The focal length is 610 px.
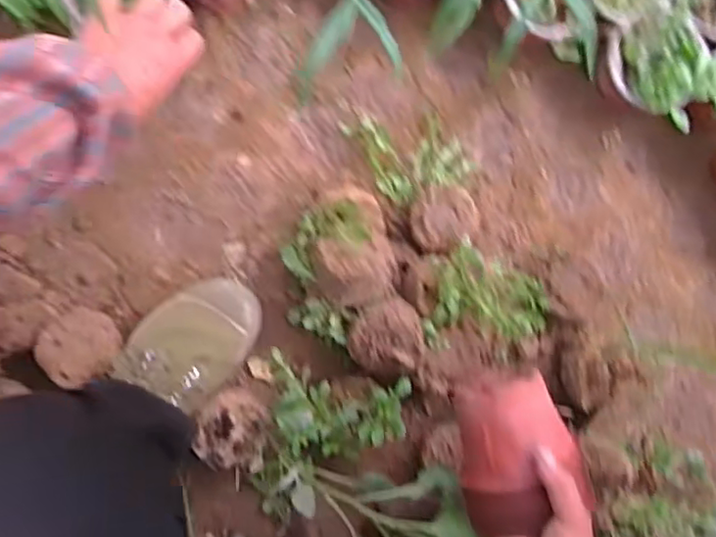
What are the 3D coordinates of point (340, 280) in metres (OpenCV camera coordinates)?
(-0.015, 0.011, 0.555)

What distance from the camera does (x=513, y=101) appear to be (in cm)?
64.2

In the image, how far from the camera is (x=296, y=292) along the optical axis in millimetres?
628

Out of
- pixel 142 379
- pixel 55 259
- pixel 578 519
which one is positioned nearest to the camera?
pixel 578 519

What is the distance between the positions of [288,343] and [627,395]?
1.185ft

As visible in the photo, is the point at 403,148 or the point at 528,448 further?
the point at 403,148

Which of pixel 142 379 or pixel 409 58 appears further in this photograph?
pixel 409 58

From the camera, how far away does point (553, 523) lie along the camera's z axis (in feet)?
1.393

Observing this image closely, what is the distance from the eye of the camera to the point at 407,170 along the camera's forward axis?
2.073 feet

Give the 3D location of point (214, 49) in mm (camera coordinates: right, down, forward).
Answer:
(-140, -217, 623)

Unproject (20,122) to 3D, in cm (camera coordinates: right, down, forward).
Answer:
(-19.3, -8.4, 36.8)

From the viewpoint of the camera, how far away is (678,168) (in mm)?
658

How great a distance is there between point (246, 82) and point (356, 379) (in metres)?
0.319

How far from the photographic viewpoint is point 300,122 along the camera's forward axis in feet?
2.102

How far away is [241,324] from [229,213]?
4.61 inches

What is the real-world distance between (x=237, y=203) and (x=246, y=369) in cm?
16.8

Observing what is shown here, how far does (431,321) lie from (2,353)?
386 millimetres

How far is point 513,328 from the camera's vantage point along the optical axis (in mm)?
573

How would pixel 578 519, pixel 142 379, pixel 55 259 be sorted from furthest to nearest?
pixel 55 259
pixel 142 379
pixel 578 519

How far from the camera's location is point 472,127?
646mm

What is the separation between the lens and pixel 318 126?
639 millimetres

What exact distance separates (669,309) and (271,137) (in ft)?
1.551

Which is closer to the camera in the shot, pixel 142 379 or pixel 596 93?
pixel 142 379
